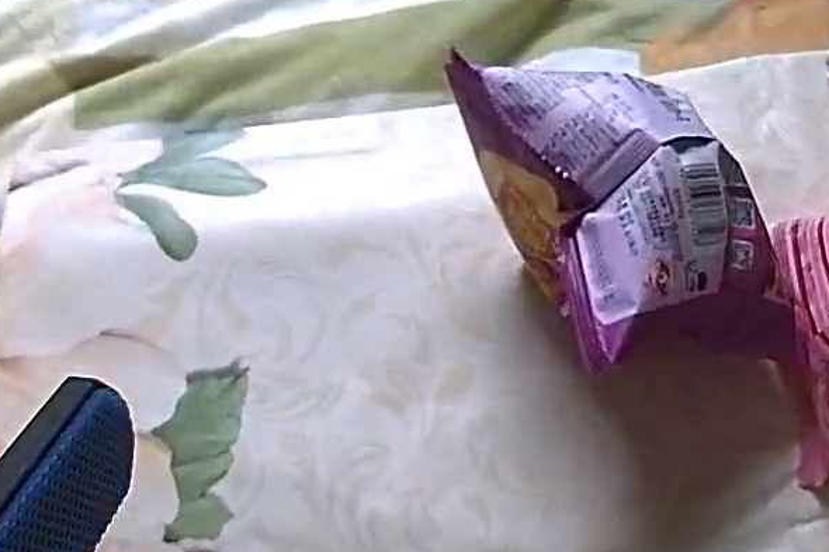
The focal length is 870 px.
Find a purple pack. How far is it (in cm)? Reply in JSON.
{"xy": [635, 219], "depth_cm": 25.7}
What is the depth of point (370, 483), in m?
0.280
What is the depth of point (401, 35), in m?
0.603
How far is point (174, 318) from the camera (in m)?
0.304
